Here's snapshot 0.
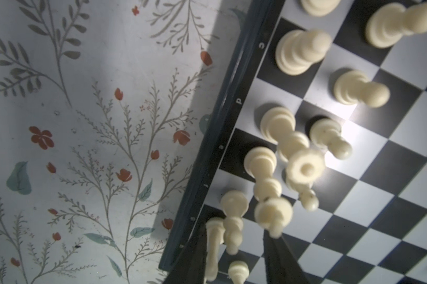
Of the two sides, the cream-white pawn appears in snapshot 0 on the right.
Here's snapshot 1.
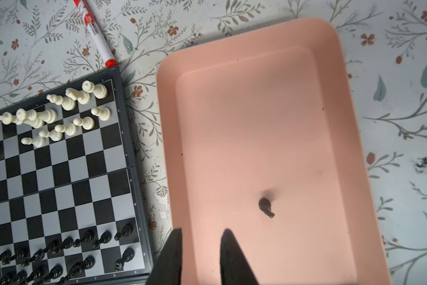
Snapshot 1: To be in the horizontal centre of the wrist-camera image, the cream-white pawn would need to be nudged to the right.
